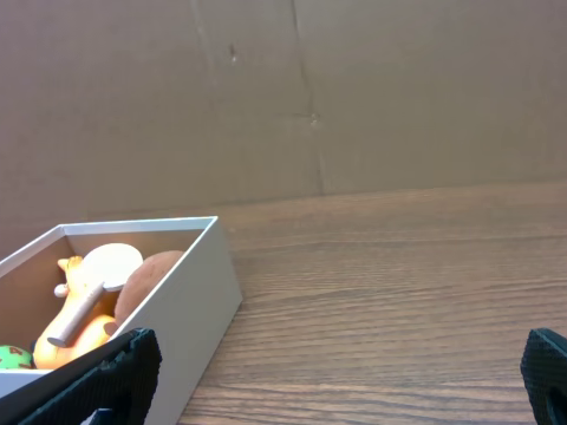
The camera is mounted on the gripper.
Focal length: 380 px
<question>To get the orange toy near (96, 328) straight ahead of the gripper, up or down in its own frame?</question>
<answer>down</answer>
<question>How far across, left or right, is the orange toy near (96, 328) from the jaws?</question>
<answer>20.3 cm to the left</answer>
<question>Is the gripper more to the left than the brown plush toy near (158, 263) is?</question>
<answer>nope</answer>
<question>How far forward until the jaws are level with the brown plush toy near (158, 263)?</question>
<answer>21.0 cm</answer>
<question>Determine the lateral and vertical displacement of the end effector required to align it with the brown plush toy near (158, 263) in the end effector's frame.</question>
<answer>15.5 cm to the left and 10.8 cm down</answer>
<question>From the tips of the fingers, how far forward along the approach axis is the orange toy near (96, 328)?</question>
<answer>17.7 cm</answer>
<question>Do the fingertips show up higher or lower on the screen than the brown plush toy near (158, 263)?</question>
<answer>lower</answer>
